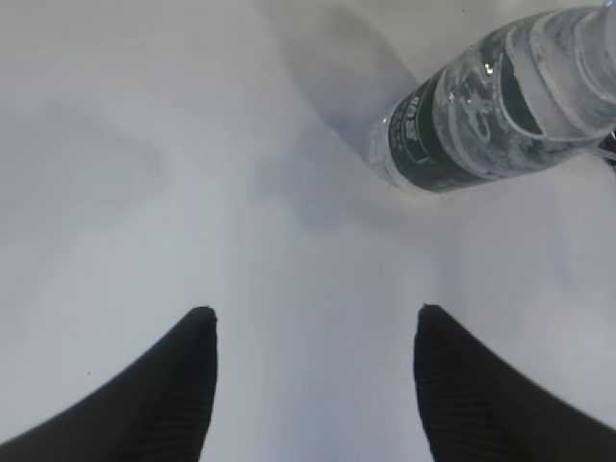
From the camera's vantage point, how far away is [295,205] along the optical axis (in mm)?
276

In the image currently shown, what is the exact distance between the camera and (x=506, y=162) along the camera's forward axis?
18.7 cm

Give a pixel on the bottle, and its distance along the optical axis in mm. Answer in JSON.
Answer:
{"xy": [490, 101], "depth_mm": 175}

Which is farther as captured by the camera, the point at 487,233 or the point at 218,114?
the point at 487,233

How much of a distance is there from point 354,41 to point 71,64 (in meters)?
0.161

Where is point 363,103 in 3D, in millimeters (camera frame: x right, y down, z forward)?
(33, -69, 289)

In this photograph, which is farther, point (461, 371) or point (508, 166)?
point (508, 166)

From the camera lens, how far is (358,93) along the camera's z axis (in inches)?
11.38

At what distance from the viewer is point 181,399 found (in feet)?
0.298

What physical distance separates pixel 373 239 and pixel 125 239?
14.1cm

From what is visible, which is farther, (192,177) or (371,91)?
(371,91)

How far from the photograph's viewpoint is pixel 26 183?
0.249 metres

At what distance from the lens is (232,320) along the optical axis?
0.265 meters

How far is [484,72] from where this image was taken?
17.6 centimetres

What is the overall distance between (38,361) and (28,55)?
0.160 metres

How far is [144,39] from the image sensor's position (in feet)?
0.869

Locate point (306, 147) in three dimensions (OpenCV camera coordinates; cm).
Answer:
(-0.1, -4.0, 28.0)

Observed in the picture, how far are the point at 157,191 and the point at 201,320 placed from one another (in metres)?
0.169
